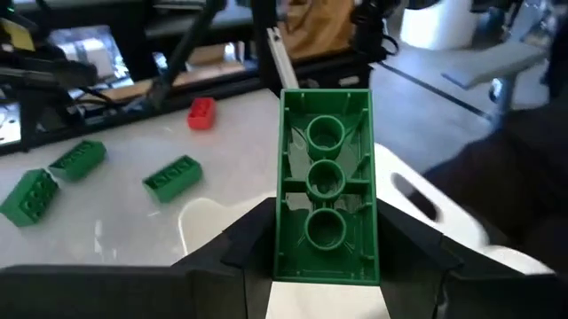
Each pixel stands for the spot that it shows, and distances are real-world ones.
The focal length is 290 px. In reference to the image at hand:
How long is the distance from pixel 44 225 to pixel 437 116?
6.904 feet

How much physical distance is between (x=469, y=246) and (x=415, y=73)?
8.643 ft

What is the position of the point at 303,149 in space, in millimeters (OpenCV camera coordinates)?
(7, -5, 109)

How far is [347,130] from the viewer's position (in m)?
0.110

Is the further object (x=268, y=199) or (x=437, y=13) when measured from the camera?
(x=437, y=13)

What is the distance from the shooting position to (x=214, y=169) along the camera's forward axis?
0.392 m

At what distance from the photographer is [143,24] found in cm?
72.7

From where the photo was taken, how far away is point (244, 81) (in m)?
0.574

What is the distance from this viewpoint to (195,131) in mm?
468

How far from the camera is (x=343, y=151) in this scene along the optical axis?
0.109 metres

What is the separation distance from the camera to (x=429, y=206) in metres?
0.252

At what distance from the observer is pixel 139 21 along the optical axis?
0.719 meters

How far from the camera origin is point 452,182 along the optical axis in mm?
618

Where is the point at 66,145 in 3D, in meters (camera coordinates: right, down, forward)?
(-0.348, -0.027, 0.449)

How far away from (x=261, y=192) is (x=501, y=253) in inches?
9.48

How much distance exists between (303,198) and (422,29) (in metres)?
3.289

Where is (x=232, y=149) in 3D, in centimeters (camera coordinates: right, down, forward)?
(-8.0, -2.0, 42.4)

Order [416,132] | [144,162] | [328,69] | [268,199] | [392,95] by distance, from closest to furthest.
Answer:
1. [268,199]
2. [144,162]
3. [328,69]
4. [416,132]
5. [392,95]

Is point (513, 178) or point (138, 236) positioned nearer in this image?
point (138, 236)

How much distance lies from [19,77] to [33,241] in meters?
0.175

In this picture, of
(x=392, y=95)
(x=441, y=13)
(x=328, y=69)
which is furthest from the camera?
(x=441, y=13)

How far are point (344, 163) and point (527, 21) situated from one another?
2.683 m

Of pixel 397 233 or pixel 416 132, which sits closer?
pixel 397 233
